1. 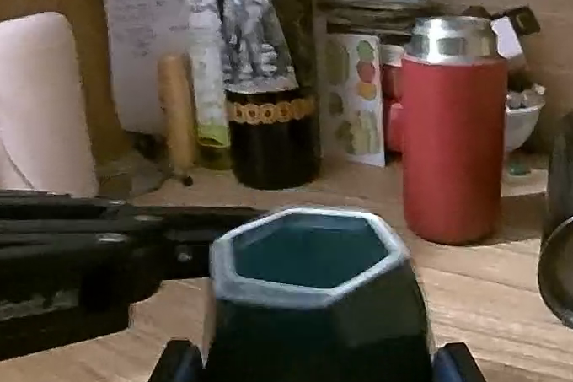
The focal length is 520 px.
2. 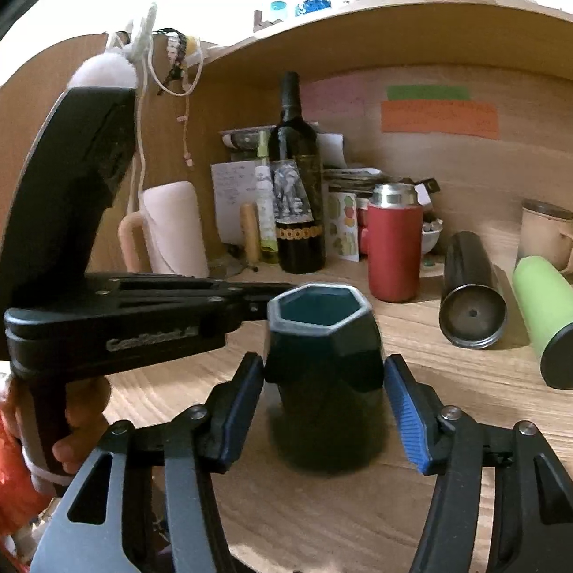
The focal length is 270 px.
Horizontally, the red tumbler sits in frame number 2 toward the right.
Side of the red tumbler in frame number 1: right.
